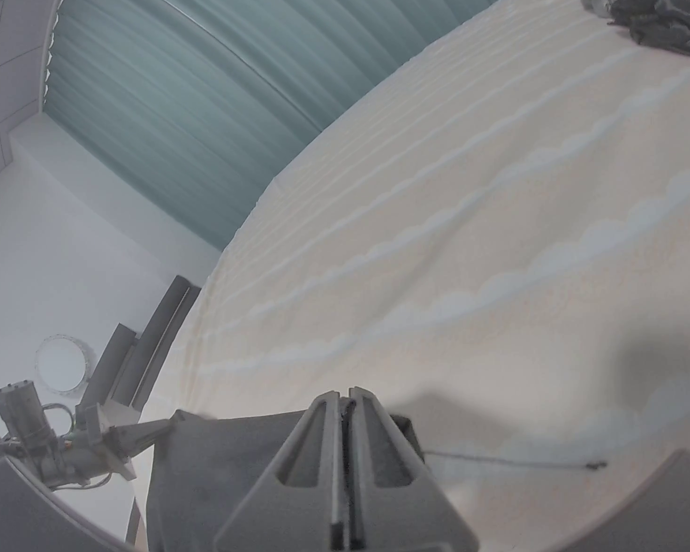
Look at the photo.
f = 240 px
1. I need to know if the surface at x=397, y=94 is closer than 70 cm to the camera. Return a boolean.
True
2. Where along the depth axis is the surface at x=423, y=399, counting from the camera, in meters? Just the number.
0.108
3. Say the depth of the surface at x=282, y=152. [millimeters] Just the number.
1481
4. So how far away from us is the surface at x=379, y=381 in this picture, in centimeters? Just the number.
13.0
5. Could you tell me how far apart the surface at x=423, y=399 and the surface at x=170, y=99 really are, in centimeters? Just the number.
203.9
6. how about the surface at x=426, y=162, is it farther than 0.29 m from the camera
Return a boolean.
False
